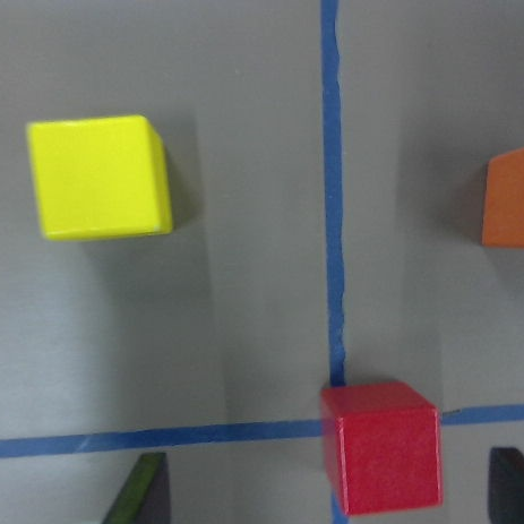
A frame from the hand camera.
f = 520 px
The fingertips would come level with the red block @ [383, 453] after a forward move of 7.8 centimeters.
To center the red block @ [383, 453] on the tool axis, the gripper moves 3.3 centimeters right and 3.4 centimeters down.
